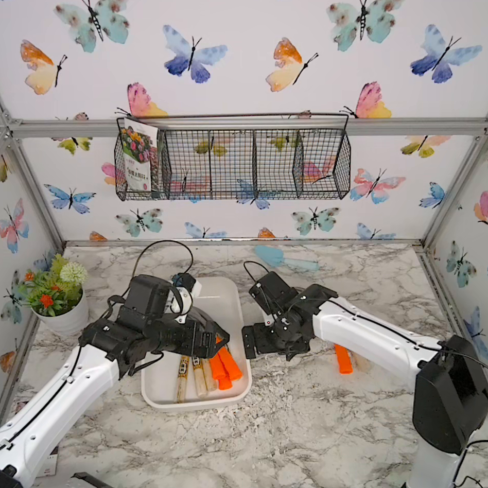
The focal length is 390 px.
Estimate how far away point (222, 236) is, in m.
1.28
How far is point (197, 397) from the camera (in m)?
0.90
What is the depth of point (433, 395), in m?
0.47
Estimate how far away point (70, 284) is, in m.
0.94
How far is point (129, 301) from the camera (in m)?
0.61
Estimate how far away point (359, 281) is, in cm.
114.0
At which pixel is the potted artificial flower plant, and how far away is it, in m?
(56, 298), 0.916 m
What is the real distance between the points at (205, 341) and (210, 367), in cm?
26.5
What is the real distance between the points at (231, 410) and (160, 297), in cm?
40.4
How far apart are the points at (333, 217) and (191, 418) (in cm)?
74.4
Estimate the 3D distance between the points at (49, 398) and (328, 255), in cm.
93.8
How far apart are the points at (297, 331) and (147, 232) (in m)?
0.75
